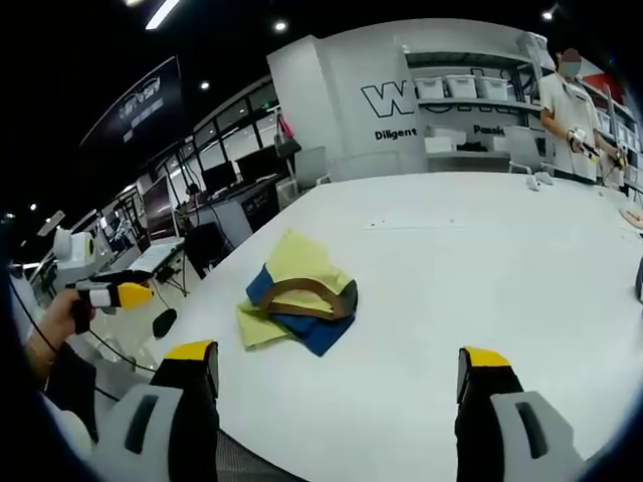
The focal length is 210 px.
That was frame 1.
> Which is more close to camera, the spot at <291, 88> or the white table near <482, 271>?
the white table near <482, 271>
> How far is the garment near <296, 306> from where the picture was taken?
1.2 feet
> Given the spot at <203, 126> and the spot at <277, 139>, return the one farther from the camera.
the spot at <203, 126>
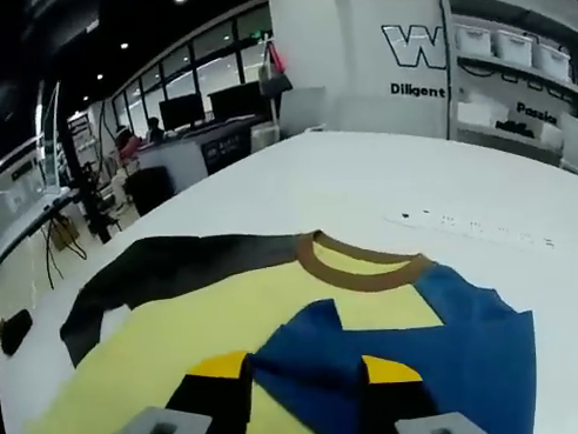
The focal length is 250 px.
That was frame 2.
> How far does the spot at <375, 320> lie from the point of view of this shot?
0.6 feet
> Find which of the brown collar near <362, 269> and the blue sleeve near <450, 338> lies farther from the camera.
the brown collar
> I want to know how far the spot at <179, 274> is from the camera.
0.8 feet
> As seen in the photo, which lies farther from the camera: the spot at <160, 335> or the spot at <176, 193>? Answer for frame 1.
the spot at <176, 193>
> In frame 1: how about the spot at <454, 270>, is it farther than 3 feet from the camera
no
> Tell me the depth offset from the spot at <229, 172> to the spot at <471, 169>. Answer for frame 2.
-0.6 feet
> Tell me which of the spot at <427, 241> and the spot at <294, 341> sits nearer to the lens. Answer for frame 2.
the spot at <294, 341>
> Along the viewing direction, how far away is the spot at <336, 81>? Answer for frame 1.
6.9 feet
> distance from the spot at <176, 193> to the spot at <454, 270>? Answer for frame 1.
21.5 feet
